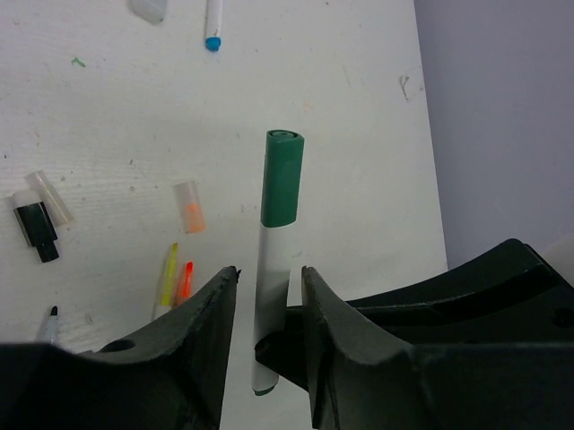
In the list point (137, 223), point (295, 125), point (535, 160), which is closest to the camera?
point (137, 223)

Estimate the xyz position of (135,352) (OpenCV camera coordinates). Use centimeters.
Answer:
(-2.9, 2.5, 6.4)

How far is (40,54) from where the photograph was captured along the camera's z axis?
0.21 meters

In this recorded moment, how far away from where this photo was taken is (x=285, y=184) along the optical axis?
4.46 inches

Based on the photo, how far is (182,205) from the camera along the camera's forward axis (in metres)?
0.27

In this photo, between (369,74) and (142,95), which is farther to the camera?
(369,74)

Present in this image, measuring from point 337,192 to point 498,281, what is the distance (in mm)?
278

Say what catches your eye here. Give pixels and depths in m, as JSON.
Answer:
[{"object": "dark green cap", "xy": [283, 179], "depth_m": 0.112}, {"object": "white marker", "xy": [273, 260], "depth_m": 0.126}]

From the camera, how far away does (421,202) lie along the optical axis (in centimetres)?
58.3

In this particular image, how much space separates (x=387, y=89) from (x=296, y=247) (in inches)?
12.50

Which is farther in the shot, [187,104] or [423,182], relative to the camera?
[423,182]

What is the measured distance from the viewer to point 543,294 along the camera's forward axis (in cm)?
13.0

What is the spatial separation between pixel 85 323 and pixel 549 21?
0.73 metres

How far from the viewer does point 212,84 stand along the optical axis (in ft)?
0.97

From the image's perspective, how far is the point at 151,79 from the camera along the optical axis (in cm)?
25.7

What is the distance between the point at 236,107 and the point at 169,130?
0.236 ft

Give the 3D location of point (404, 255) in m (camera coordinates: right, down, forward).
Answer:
(0.169, 0.057, 0.525)

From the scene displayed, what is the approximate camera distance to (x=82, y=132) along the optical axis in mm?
221
